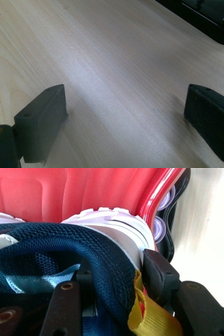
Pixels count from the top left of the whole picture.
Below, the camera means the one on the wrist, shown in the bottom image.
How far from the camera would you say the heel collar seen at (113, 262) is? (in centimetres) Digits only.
8.0
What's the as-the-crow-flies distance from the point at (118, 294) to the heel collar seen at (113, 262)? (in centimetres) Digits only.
1.6
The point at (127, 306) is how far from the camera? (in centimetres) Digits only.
7.5
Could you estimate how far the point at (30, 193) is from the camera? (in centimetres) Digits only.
14.0
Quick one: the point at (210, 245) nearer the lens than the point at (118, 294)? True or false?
false
